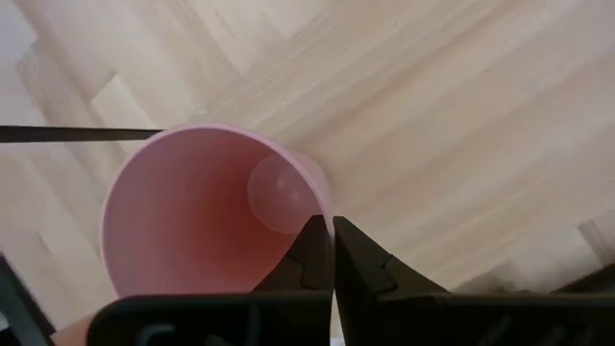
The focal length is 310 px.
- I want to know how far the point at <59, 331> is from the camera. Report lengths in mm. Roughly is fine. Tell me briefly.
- The camera is 331 mm from the point at <59, 331>.
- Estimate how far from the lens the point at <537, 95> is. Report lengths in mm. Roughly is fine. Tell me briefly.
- I'd estimate 187 mm.
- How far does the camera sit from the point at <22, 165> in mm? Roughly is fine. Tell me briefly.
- Around 315 mm.
